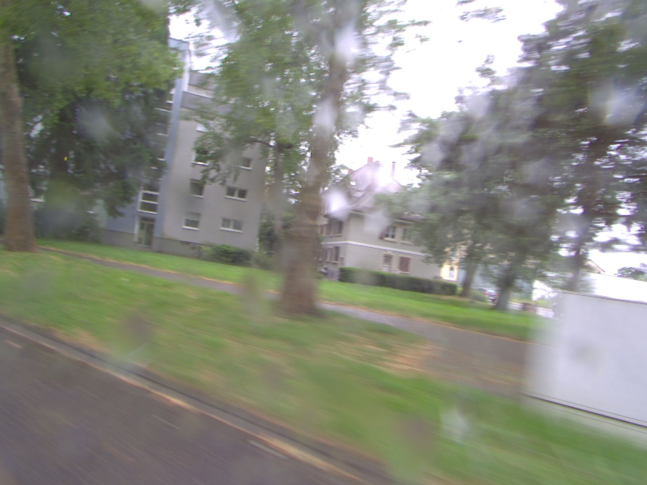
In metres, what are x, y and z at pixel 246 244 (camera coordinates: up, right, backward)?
(-0.21, -6.93, -36.13)

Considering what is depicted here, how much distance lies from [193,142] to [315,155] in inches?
1201

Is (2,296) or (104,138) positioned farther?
(104,138)

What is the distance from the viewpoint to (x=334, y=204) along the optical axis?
47.3 meters

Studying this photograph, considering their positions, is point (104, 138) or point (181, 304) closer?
point (181, 304)

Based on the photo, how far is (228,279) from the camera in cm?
1448

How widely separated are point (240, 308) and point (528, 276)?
1699cm

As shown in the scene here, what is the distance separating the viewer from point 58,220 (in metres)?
22.4

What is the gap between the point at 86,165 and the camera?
22.0m

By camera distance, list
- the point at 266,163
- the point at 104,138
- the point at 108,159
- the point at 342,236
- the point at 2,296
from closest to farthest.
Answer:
1. the point at 2,296
2. the point at 104,138
3. the point at 108,159
4. the point at 266,163
5. the point at 342,236

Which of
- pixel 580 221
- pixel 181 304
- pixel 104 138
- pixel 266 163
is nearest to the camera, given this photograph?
pixel 181 304

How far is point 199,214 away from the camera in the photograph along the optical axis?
3544cm

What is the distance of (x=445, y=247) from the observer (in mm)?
30309

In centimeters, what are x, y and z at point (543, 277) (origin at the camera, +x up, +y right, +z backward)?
(-186, 1215, -2158)

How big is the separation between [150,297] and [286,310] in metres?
2.59

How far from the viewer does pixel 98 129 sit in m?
21.0

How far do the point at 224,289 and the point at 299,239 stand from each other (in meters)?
5.37

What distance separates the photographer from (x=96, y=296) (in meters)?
7.57

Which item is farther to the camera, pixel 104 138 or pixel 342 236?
pixel 342 236

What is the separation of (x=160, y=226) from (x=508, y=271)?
2668 cm

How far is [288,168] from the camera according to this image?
3291 cm

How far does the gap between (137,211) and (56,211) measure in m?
10.7

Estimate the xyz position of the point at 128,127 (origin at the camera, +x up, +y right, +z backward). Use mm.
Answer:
(6685, -11806, -24810)
